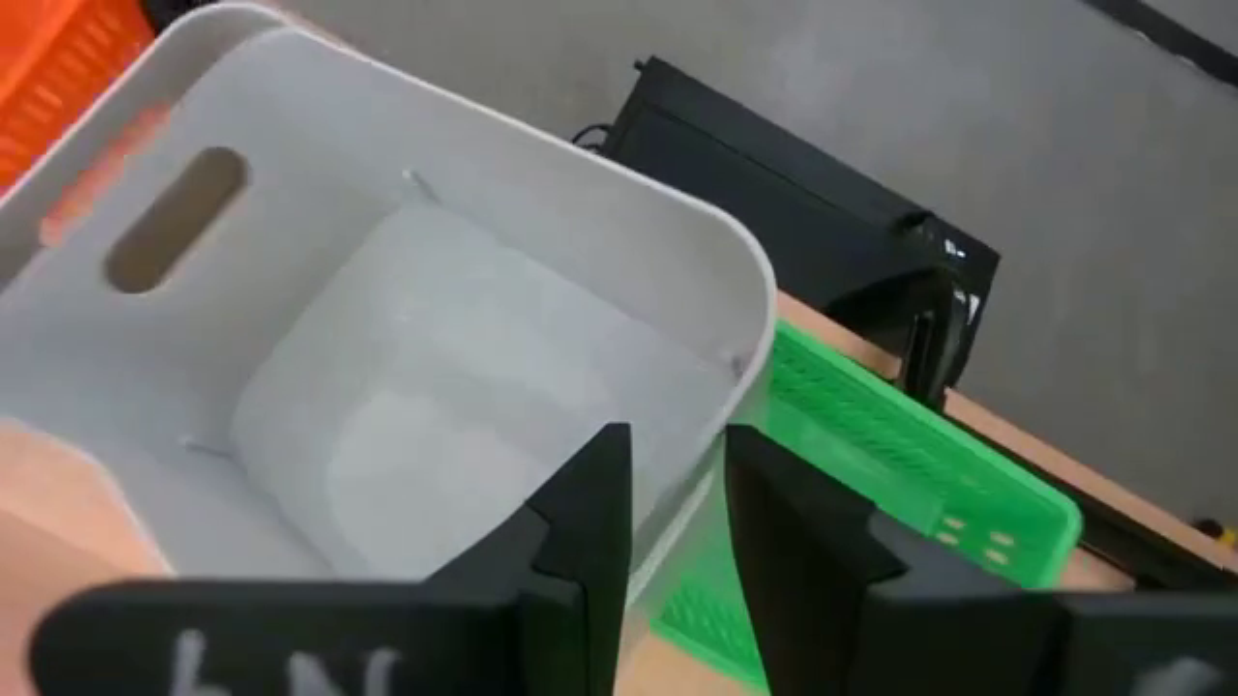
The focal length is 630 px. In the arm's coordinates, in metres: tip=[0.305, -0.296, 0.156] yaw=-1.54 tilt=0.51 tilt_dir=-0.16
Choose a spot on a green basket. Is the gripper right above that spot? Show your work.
Green basket: at (948, 486)
Where the gripper would land: (572, 438)
Gap right in the picture ≈ 0.145 m
Gap up in the picture ≈ -0.017 m
Picture right, in the arm's axes = (cos(yaw), sin(yaw)) = (cos(-1.54), sin(-1.54)) = (0.031, -1.000)
Picture up, in the arm's axes = (-sin(yaw), cos(yaw)) = (1.000, 0.031)
Move = gap right * picture right + gap up * picture up = 0.145 * (0.031, -1.000) + (-0.017) * (1.000, 0.031) = (-0.013, -0.146) m
Target = tip + move = (0.305, -0.296) + (-0.013, -0.146) = (0.292, -0.442) m
Distance to move = sqrt((-0.013)^2 + (-0.146)^2) = 0.147 m
Lined up (within 0.02 m)? 0.147 >= 0.02, so no
